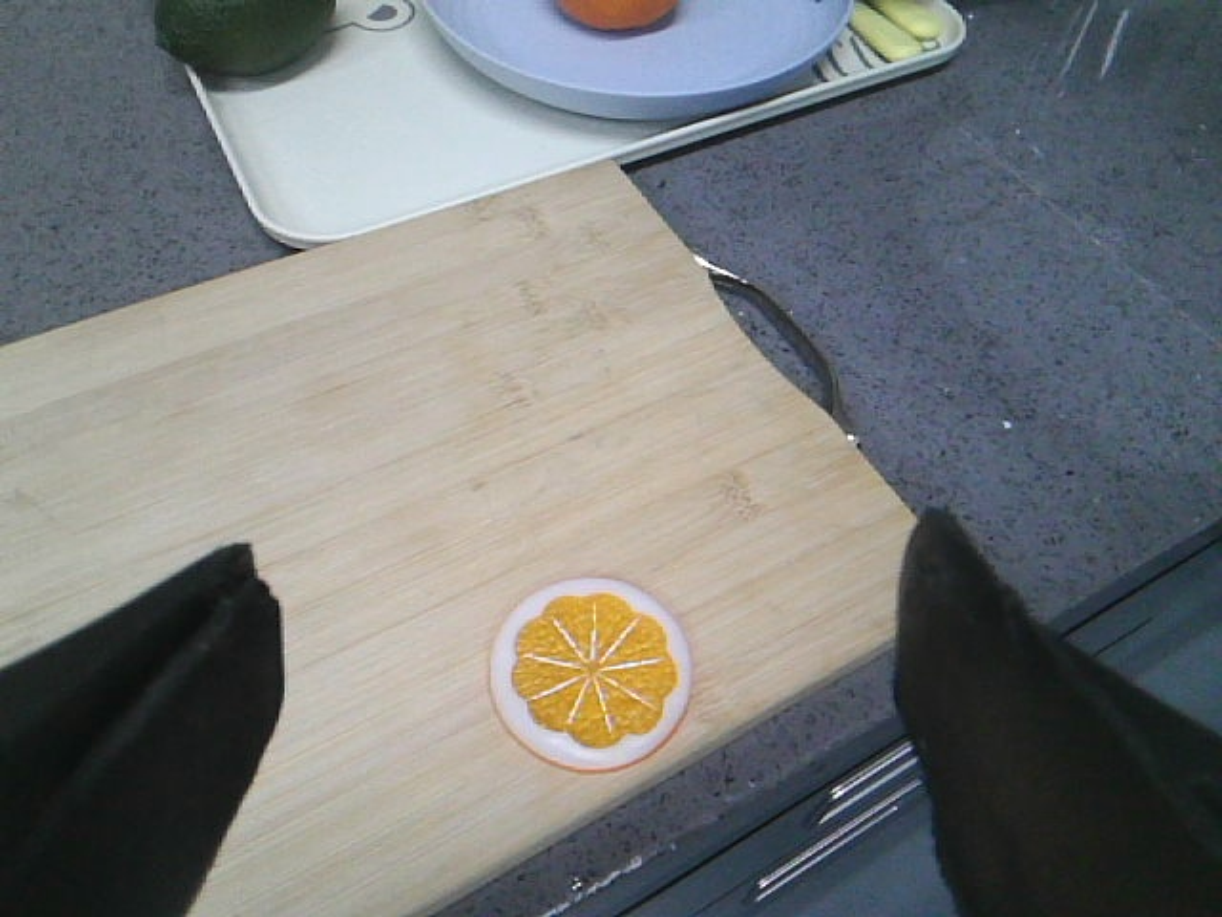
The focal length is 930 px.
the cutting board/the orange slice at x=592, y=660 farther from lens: the cutting board
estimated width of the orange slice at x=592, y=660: 58 millimeters
